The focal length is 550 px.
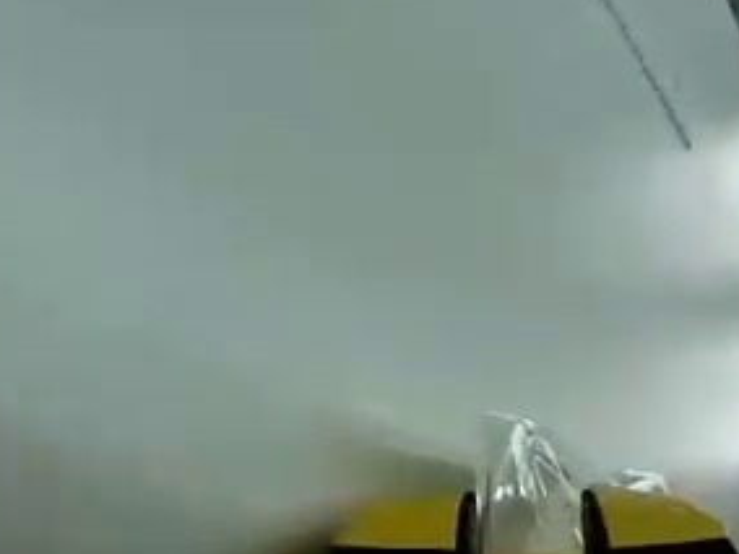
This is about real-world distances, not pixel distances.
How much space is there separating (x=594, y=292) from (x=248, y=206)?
0.142 meters

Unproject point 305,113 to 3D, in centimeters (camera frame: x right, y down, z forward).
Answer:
(-1.4, -3.3, 11.2)

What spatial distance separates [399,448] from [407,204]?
2.22 inches

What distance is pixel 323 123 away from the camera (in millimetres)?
115

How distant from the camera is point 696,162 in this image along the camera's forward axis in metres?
0.339

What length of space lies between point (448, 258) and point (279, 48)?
6.6 centimetres

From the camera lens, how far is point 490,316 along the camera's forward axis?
0.147m

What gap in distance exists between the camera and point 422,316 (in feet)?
0.425

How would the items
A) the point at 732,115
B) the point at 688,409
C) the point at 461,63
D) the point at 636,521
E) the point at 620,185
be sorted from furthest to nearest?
the point at 732,115
the point at 688,409
the point at 620,185
the point at 461,63
the point at 636,521

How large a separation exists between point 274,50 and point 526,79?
0.105 meters

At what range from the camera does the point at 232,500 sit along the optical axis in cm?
9.1

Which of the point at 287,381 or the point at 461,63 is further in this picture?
the point at 461,63

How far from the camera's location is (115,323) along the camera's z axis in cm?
8.2

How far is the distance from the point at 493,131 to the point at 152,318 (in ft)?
0.373

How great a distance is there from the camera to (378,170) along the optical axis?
125 mm

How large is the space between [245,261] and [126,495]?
4.7cm

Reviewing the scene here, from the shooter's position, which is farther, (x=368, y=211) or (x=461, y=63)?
(x=461, y=63)

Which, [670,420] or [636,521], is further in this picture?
[670,420]

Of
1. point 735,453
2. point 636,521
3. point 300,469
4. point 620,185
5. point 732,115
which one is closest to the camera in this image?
point 636,521

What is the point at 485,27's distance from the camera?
0.530 ft

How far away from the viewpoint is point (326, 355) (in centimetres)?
11.0

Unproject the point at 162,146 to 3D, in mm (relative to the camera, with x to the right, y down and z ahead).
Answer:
(-37, -21, 90)

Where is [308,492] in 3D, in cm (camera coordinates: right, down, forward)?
(-1.4, 4.1, 10.1)
